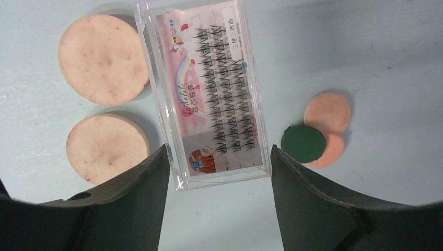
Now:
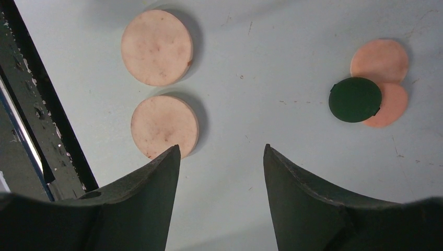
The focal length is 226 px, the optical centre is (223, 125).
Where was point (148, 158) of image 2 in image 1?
[85, 181]
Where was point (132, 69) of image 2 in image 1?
[72, 80]
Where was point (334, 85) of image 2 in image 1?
[288, 127]
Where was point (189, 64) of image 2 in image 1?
[145, 85]
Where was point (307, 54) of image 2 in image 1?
[270, 94]
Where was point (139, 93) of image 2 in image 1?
[80, 107]
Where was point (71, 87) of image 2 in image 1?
out of view
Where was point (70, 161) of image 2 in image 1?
out of view
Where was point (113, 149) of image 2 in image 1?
[40, 165]
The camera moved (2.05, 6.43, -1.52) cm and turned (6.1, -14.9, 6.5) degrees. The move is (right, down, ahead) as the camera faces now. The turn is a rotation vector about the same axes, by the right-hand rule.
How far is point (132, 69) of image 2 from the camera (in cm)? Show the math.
Match in image 1: (72, 80)
Lens distortion: small
Corrected for the turn = (72, 80) rotated by (-6.1, 14.9, -6.5) degrees = (145, 121)
Shift in y = 121 - 69 = 52 px
Pixels from centre = 121 - 125 = -4 px
Depth = (focal length * move down - pixels from centre * move ahead) / shift = (226 * 6.43 - (-4) * (-1.52)) / 52 = (1453.18 - 6.08) / 52 = 1447.1 / 52 = 27.8 cm
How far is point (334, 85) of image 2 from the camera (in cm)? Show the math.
Match in image 1: (288, 127)
Lens distortion: small
Corrected for the turn = (288, 127) rotated by (-6.1, 14.9, -6.5) degrees = (360, 141)
Shift in y = 141 - 85 = 56 px
Pixels from centre = 141 - 125 = 16 px
Depth = (focal length * move down - pixels from centre * move ahead) / shift = (226 * 6.43 - 16 * (-1.52)) / 56 = (1453.18 - (-24.32)) / 56 = 1477.5 / 56 = 26.4 cm
